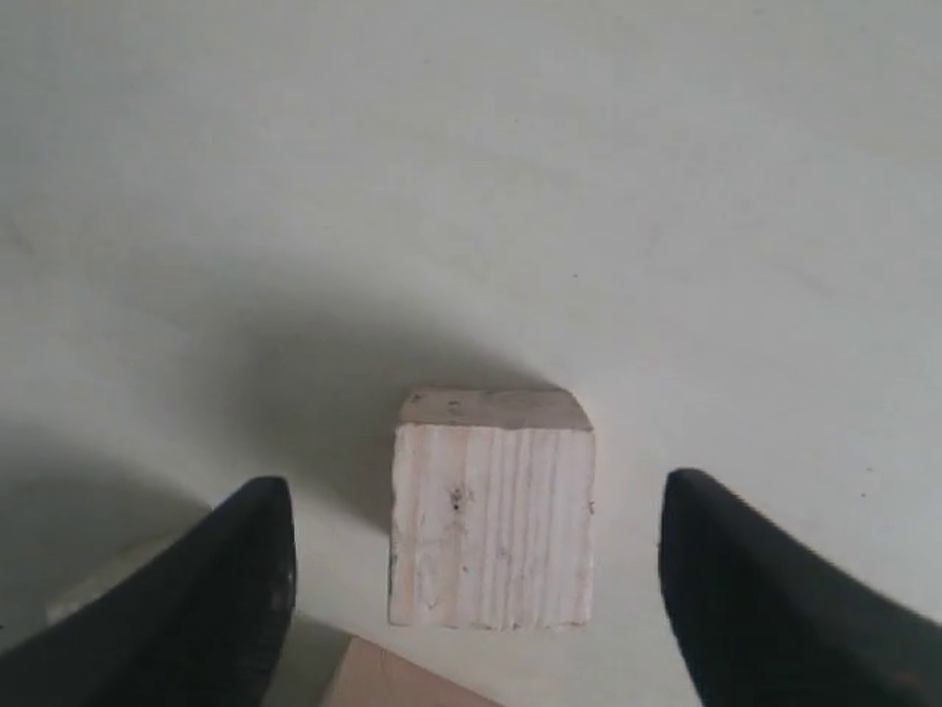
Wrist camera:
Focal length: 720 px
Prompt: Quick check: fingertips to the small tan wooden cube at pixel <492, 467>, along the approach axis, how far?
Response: 4.5 centimetres

